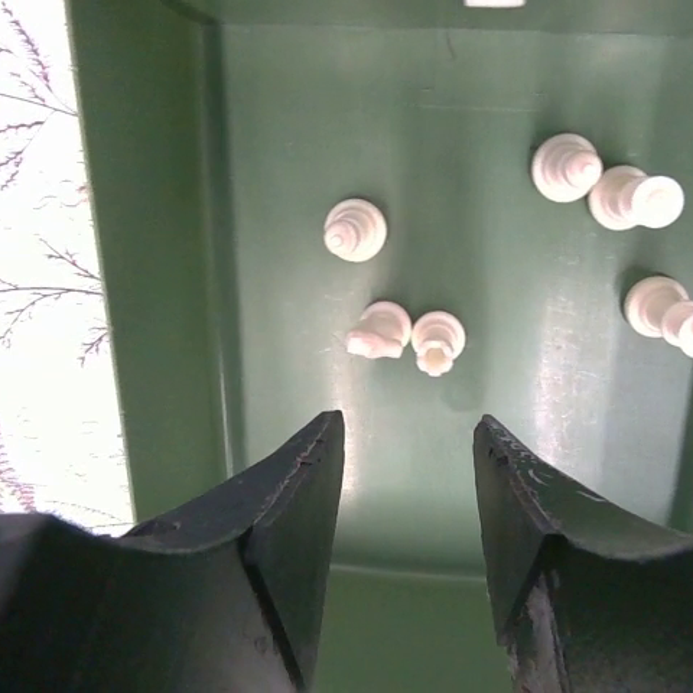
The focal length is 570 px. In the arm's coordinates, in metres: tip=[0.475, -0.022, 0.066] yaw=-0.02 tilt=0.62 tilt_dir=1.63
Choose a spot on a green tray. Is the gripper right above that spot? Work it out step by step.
Green tray: pixel (166, 288)
Going straight down, the gripper lands at: (416, 371)
Offset right in the picture ≈ -0.072 m
Offset up in the picture ≈ 0.033 m
Picture right, in the arm's axes = (cos(yaw), sin(yaw)) = (cos(-0.02), sin(-0.02)) = (1.000, -0.020)
Picture up, in the arm's axes = (-sin(yaw), cos(yaw)) = (0.020, 1.000)
Move = offset right × picture right + offset up × picture up = -0.072 × (1.000, -0.020) + 0.033 × (0.020, 1.000) = (-0.071, 0.034) m
Target = tip + move = (0.475, -0.022) + (-0.071, 0.034) = (0.404, 0.012) m
Length of the move = √((-0.071)² + 0.034²) = 0.079 m
Lined up (within 0.02 m)? 0.079 ≥ 0.02, so no
